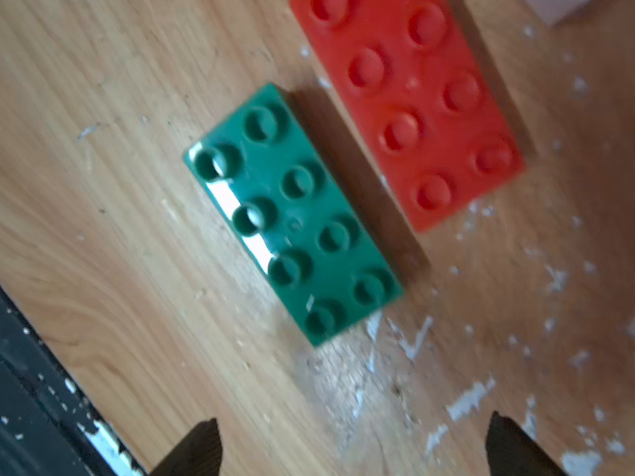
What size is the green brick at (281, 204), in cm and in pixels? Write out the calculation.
True size ≈ 6.2 cm
Opposite edges: (227, 117), (356, 322)
Size in pixels = sqrt((356 - 227)^2 + (322 - 117)^2) = 242 px
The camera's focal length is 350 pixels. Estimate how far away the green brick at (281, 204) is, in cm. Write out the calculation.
Distance from the camera = focal length * true size / size in pixels = 350 * 6.2 / 242 = 9.0 cm
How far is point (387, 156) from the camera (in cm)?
8.9
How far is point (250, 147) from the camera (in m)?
0.094
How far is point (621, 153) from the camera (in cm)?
10.3
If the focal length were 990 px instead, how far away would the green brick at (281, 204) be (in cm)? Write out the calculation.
Distance from the camera = focal length * true size / size in pixels = 990 * 6.2 / 242 = 25.4 cm
